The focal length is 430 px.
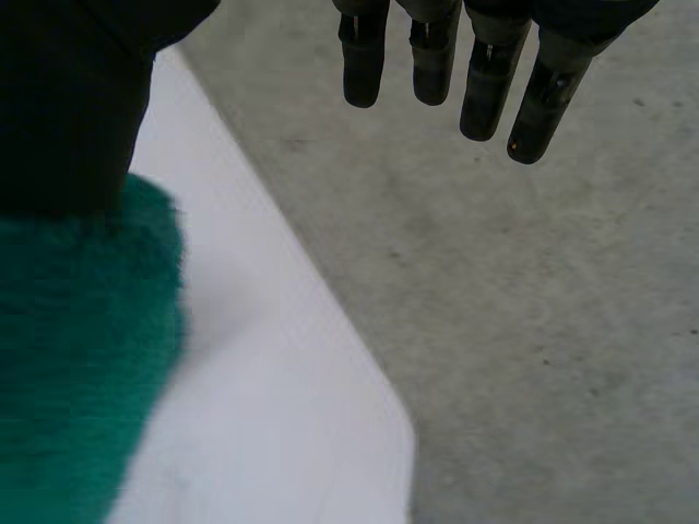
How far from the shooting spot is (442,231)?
22.45 inches

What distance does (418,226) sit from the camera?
0.575m

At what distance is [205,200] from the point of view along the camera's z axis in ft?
1.459

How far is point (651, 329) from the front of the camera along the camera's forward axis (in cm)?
54.0

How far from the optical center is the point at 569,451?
600 mm

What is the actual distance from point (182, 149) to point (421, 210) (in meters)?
0.300

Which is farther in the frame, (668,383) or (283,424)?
(668,383)

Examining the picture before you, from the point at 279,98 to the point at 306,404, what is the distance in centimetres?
39.5

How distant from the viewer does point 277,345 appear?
42.0 centimetres

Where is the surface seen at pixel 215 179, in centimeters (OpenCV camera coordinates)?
(-14.7, -9.0, 48.7)

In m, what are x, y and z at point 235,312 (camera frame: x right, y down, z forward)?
(-0.099, 0.049, 0.388)

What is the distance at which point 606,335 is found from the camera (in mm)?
554

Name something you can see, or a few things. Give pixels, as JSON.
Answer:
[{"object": "towel", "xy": [78, 326]}]

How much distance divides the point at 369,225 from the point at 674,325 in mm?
404

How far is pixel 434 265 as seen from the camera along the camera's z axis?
0.583m

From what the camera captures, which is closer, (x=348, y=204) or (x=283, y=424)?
(x=283, y=424)

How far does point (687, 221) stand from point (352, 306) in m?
0.428
